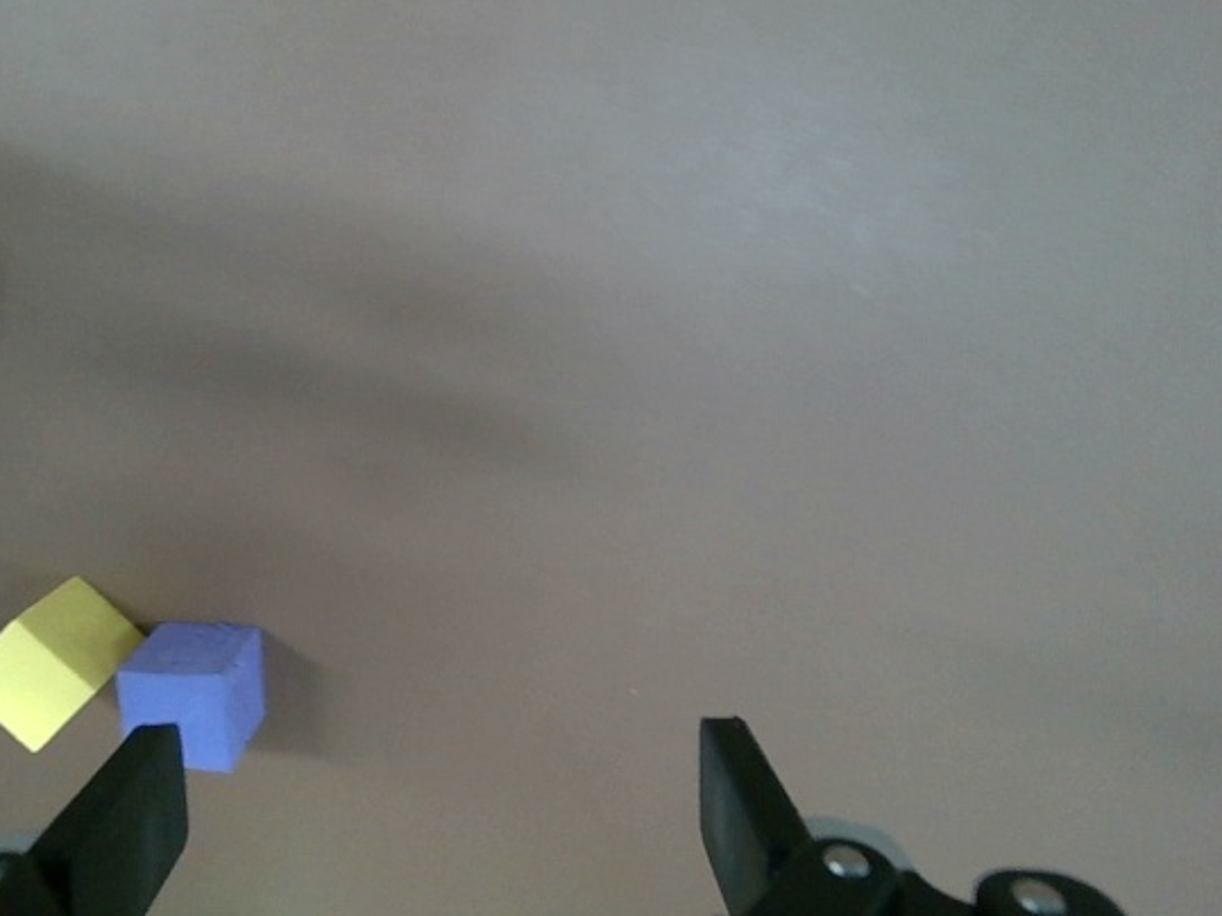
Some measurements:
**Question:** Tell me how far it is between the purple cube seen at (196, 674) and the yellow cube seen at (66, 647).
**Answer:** Roughly 76 mm.

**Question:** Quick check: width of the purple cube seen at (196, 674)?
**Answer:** Roughly 82 mm.

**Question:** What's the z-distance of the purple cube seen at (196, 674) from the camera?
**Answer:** Roughly 477 mm.

